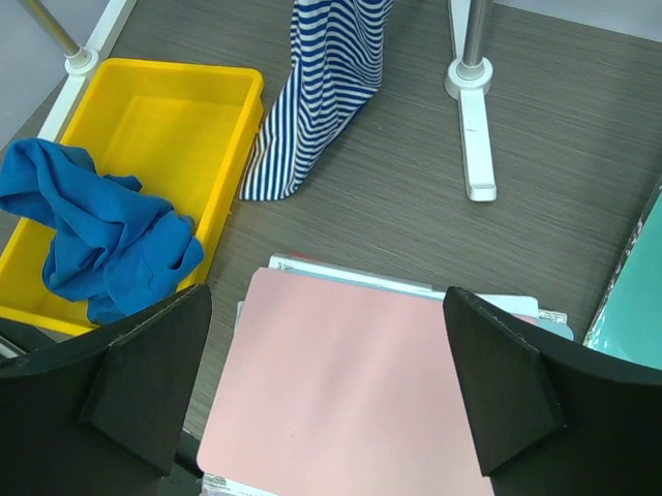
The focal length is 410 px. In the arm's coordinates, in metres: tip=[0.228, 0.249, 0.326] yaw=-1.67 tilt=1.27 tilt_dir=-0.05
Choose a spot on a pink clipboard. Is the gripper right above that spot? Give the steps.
Pink clipboard: at (338, 398)
Where the gripper would land: (374, 373)
Gap right in the picture: about -0.037 m
Gap up in the picture: about -0.025 m
Picture right, in the arm's axes = (cos(yaw), sin(yaw)) = (cos(-1.67), sin(-1.67)) = (-0.099, -0.995)
Picture up, in the arm's axes = (-sin(yaw), cos(yaw)) = (0.995, -0.099)
Move = gap right * picture right + gap up * picture up = -0.037 * (-0.099, -0.995) + (-0.025) * (0.995, -0.099) = (-0.021, 0.039) m
Goal = tip + move = (0.228, 0.249) + (-0.021, 0.039) = (0.207, 0.288) m
Length of the move = sqrt((-0.021)^2 + 0.039^2) = 0.044 m
Lined up (within 0.02 m)? 0.044 >= 0.02, so no
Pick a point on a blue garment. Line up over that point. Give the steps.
Blue garment: at (122, 252)
Where the gripper would land: (374, 373)
Gap right in the picture: about -0.279 m
Gap up in the picture: about 0.129 m
Picture right, in the arm's axes = (cos(yaw), sin(yaw)) = (cos(-1.67), sin(-1.67)) = (-0.099, -0.995)
Picture up, in the arm's axes = (-sin(yaw), cos(yaw)) = (0.995, -0.099)
Move = gap right * picture right + gap up * picture up = -0.279 * (-0.099, -0.995) + 0.129 * (0.995, -0.099) = (0.156, 0.265) m
Goal = tip + move = (0.228, 0.249) + (0.156, 0.265) = (0.384, 0.514) m
Length of the move = sqrt(0.156^2 + 0.265^2) = 0.308 m
Lined up already (within 0.02 m)? 0.308 >= 0.02, so no
